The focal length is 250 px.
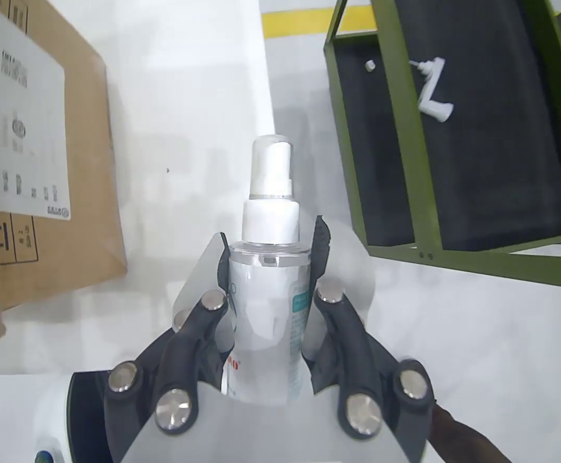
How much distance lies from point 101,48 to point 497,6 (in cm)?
72.4

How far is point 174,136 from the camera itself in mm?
266

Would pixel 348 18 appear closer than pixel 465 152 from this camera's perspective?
No

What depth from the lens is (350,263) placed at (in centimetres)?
10.0

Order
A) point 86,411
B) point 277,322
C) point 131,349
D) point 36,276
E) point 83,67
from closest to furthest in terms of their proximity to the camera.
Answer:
point 277,322 < point 36,276 < point 83,67 < point 131,349 < point 86,411

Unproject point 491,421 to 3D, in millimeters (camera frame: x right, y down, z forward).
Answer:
(806, 726, 876)

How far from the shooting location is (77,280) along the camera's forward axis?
189 millimetres

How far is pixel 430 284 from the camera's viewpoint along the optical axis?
90.9 cm

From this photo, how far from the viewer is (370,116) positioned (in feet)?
2.525

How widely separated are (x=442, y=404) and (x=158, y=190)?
1174 mm

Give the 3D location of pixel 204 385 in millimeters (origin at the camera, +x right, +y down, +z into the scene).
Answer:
(-20, 40, 62)

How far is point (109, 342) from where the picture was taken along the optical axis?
0.854 ft

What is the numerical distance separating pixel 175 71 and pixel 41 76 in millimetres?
126

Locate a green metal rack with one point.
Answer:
(394,145)

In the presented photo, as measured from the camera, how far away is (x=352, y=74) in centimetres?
77.6

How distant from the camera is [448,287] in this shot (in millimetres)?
909

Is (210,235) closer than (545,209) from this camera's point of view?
Yes

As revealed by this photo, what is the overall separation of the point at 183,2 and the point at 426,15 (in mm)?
461

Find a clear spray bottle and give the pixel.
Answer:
[269, 296]
